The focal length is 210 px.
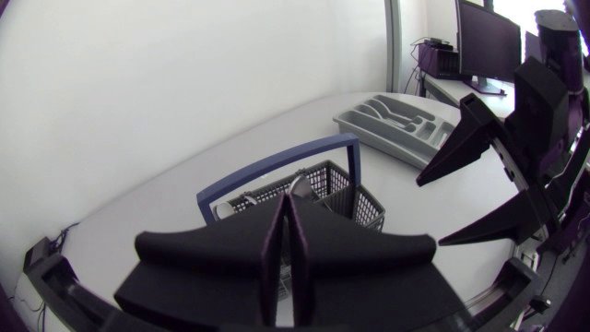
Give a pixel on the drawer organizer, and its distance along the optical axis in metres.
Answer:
(396,129), 0.543 metres

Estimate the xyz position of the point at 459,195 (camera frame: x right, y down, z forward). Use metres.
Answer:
(0.410, 0.105, 0.361)

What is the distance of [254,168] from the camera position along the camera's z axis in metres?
0.22

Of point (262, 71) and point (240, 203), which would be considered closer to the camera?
point (240, 203)

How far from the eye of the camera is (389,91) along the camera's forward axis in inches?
36.70

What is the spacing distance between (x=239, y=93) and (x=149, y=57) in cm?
34.1

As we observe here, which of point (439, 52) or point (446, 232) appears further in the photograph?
point (439, 52)

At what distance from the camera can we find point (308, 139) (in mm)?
655

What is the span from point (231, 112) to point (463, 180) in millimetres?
762

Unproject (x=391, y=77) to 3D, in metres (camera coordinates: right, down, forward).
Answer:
(0.512, -0.355, 0.885)

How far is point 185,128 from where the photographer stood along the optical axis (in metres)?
0.64

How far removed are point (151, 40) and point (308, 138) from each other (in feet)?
1.92

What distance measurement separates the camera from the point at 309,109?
841mm

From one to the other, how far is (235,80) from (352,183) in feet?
1.81

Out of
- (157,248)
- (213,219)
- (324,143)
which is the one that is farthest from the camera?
(324,143)

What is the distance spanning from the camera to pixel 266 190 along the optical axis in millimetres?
340

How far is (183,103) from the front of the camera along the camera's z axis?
1.987ft

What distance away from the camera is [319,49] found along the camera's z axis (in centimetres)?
84.6
